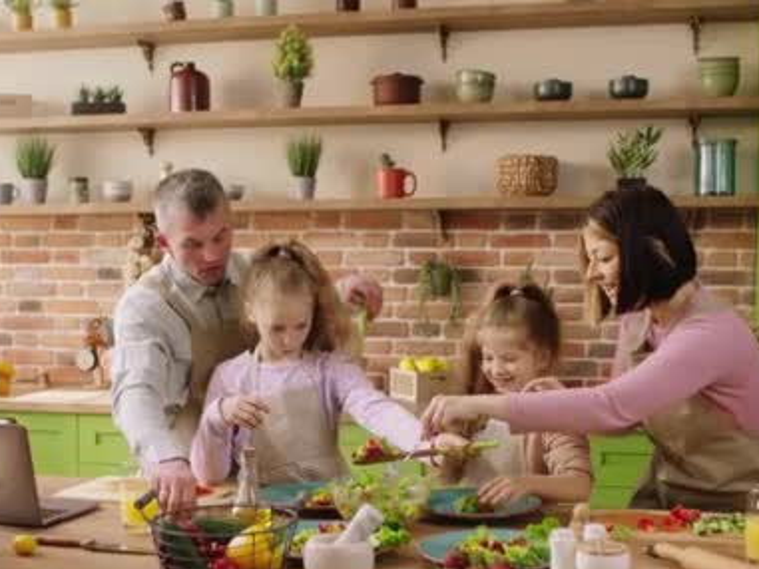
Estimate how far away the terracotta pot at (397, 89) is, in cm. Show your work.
Edge pixels: (370, 85), (423, 83)
Real span ≈ 19.9 cm
Span in the image = sqrt((423 - 370)^2 + (85 - 83)^2) = 53 px
Focal length ≈ 1200 px
Distance = focal length * real span / span in the image = 1200 * 19.9 / 53 = 450.6 cm
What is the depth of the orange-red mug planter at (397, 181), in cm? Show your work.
Edge pixels: (376, 183), (417, 183)
Real span ≈ 15.5 cm
Span in the image = 417 - 376 = 41 px
Distance = focal length * real span / span in the image = 1200 * 15.5 / 41 = 453.7 cm
